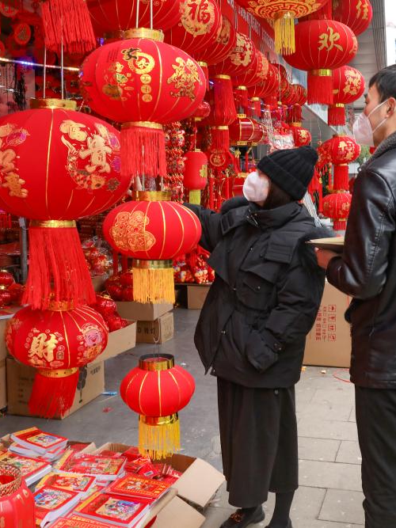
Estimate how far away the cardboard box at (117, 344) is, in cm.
439.1
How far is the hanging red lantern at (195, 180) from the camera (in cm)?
428.9
